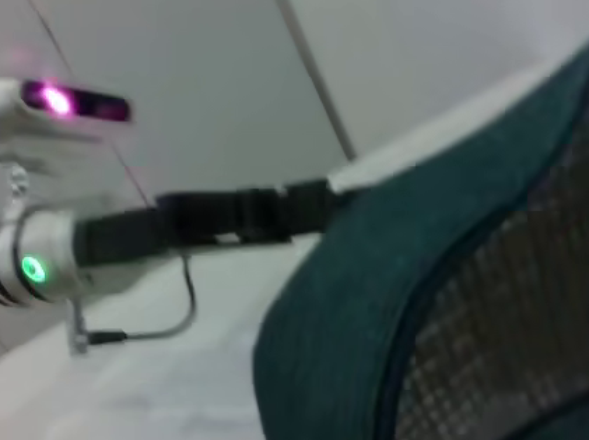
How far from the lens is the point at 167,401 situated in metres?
0.562

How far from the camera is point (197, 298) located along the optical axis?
0.681 meters

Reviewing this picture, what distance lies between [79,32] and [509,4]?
793 mm

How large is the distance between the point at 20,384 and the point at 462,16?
1.772 feet

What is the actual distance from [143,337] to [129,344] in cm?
1.4

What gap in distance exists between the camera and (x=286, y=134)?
1486 millimetres

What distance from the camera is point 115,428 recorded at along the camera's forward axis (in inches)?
21.92

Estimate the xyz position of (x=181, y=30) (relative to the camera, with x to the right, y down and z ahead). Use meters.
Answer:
(-0.184, -0.309, 1.376)

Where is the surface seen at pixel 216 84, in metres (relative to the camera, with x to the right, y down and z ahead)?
(-0.132, -0.228, 1.423)

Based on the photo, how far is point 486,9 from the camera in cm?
80.4

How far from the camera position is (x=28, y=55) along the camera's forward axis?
134.2cm

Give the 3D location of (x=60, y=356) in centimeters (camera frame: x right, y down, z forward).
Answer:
(-19.2, 11.3, 68.7)

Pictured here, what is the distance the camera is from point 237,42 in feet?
4.603

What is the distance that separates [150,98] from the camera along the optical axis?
1.408 metres

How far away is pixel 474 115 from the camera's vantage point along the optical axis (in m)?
0.782
